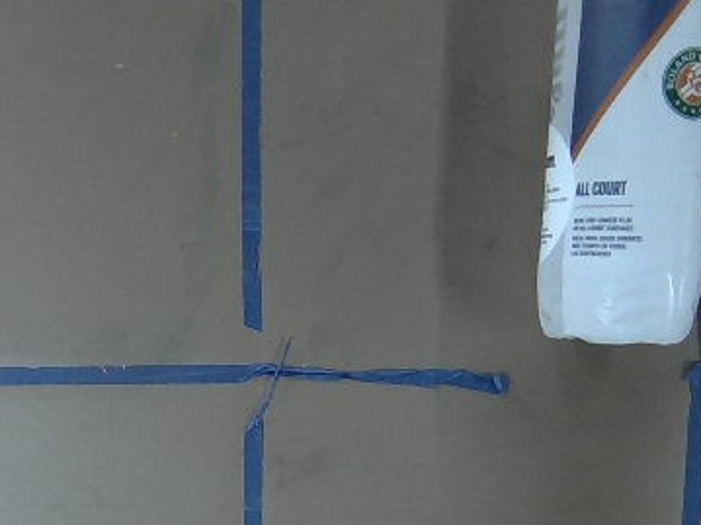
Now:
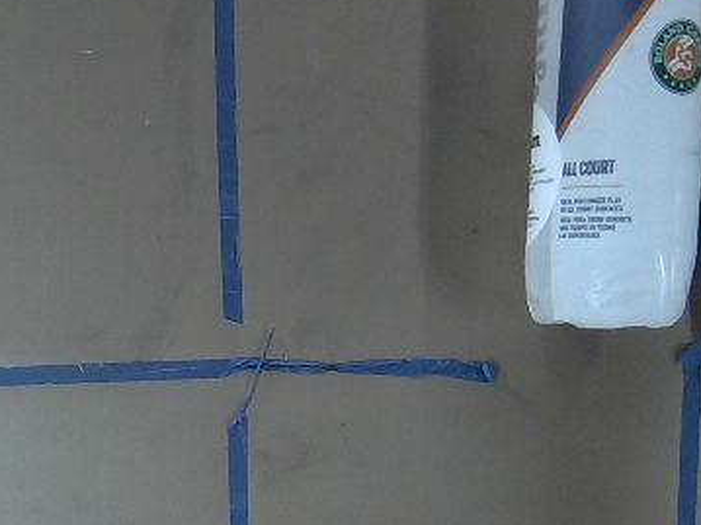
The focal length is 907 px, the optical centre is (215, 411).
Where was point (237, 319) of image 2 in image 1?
[256, 326]
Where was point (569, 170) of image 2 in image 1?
[582, 190]
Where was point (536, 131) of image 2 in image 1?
[551, 151]
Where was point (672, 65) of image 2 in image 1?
[684, 91]
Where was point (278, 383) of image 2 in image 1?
[294, 389]
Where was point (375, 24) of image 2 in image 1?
[398, 44]
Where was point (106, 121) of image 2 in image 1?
[135, 132]
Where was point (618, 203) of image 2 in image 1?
[628, 223]
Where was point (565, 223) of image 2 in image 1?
[577, 241]
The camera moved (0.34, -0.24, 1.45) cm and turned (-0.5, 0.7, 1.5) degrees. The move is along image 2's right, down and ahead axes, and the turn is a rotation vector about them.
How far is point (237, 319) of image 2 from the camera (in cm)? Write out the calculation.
Match in image 1: (256, 326)
Lens distortion: small
Corrected for the turn = (256, 326) rotated by (0.5, -0.7, -1.5) degrees = (243, 317)
Disparity in x = 243 - 237 = 6 px, too small to triangulate
Depth: about 46.7 cm
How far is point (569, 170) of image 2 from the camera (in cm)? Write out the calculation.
Match in image 1: (582, 190)
Lens distortion: small
Corrected for the turn = (582, 190) rotated by (0.5, -0.7, -1.5) degrees = (564, 173)
Disparity in x = 564 - 569 = -5 px, too small to triangulate
Depth: about 40.3 cm
